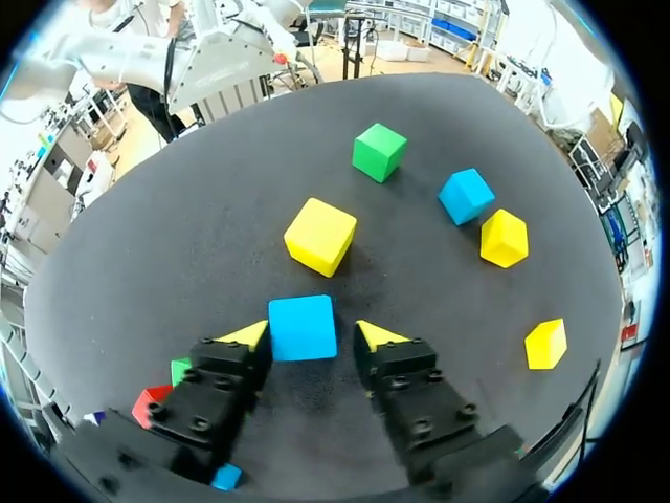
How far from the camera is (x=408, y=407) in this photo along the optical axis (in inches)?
2.03

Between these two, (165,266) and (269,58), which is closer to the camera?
(165,266)

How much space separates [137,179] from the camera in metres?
0.18

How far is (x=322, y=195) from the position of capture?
0.16m

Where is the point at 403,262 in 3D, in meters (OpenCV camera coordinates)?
(0.055, 0.012, 0.140)

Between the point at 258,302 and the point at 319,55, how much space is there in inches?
118.67

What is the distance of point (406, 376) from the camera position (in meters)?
0.07

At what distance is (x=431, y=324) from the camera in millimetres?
123

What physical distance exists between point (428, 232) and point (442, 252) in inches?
0.70

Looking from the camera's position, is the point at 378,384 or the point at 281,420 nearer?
the point at 378,384

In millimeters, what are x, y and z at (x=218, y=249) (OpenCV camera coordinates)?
(-73, 4, 146)

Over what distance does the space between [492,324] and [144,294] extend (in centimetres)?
26.7

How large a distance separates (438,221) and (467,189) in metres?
0.04

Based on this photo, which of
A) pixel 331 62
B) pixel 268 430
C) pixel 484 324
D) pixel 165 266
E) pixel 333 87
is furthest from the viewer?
pixel 331 62

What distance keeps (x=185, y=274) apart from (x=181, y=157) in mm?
133

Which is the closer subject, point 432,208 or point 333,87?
point 432,208

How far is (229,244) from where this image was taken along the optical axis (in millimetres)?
148

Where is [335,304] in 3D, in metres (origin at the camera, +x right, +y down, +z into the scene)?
(0.009, 0.037, 0.131)

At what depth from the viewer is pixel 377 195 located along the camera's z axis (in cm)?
16.2

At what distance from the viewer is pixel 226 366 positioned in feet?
0.21

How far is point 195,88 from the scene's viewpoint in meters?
0.33

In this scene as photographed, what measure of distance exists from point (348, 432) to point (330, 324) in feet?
0.26

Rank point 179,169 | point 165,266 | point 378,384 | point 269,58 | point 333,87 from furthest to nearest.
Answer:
point 269,58
point 333,87
point 179,169
point 165,266
point 378,384
